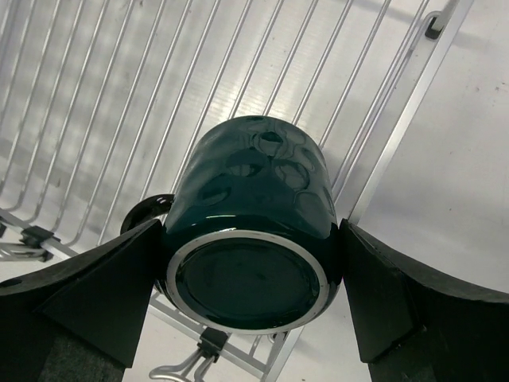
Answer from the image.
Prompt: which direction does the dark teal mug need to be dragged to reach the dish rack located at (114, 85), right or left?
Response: left

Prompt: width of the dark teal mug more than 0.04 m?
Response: yes

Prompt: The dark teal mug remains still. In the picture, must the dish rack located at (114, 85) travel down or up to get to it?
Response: down

